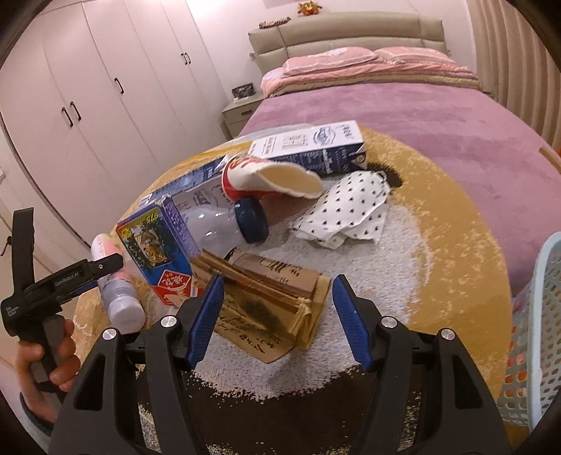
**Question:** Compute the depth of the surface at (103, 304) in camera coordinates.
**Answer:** The range from the camera to the surface at (103, 304) is 0.16 m.

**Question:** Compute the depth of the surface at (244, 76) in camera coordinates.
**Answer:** The range from the camera to the surface at (244, 76) is 1.89 m.

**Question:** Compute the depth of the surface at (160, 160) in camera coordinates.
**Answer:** The range from the camera to the surface at (160, 160) is 1.23 m.

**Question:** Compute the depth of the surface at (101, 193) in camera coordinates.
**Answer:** The range from the camera to the surface at (101, 193) is 0.81 m.

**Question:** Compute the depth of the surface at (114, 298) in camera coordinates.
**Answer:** The range from the camera to the surface at (114, 298) is 0.16 m.

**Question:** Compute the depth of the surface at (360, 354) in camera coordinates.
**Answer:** The range from the camera to the surface at (360, 354) is 0.07 m.

